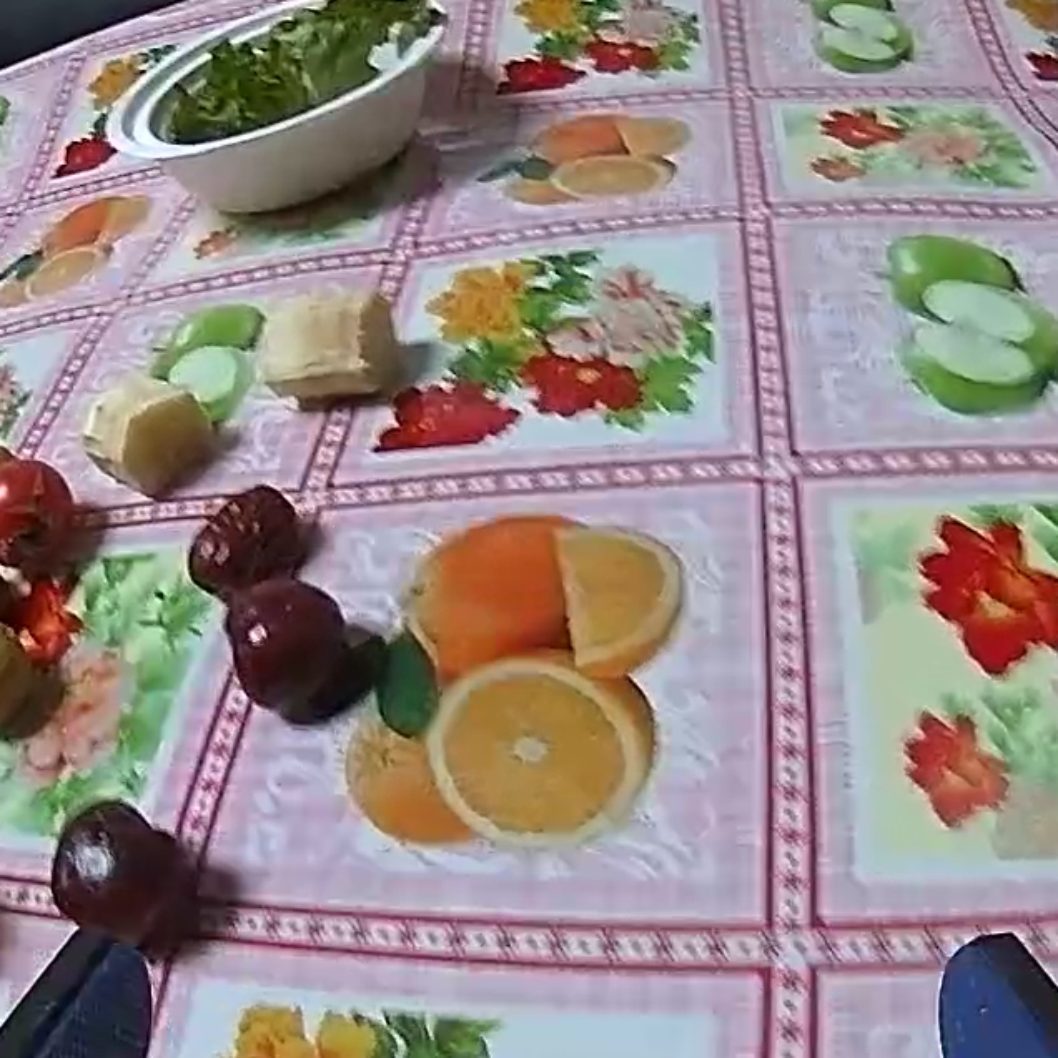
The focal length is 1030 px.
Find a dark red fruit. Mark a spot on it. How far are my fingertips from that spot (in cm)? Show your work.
Where the fingertips would meet: pixel (548, 936), depth ~ 12.9 cm
Dark red fruit: pixel (248, 539), depth ~ 24.3 cm
Ahead = object depth - fingertip depth = 24.3 - 12.9 = 11.4 cm
Right of the fingertips ~ -7.2 cm
Down from the fingertips ~ -6.4 cm
Distance = sqrt(ahead**2 + right**2 + down**2) = sqrt(11.4**2 + (-7.2)**2 + (-6.4)**2) = 14.9 cm
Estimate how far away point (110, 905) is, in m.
0.180
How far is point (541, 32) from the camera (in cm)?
42.6
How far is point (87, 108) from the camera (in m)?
0.470
